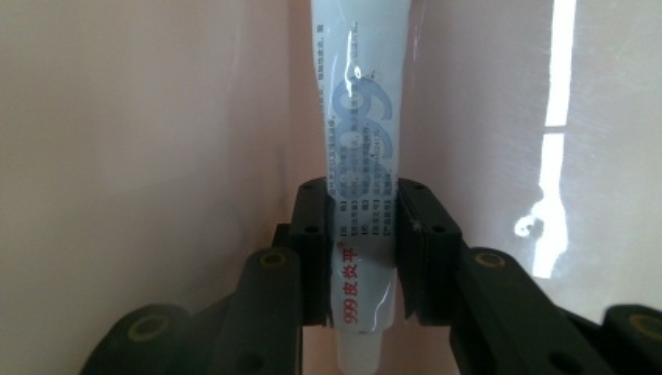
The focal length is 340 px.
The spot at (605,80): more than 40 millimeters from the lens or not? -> Yes.
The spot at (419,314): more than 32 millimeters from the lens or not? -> Yes.
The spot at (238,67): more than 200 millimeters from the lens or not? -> No.
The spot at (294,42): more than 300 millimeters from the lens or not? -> No.
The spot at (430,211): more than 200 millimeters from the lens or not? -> No.
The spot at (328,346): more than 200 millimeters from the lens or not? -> No.
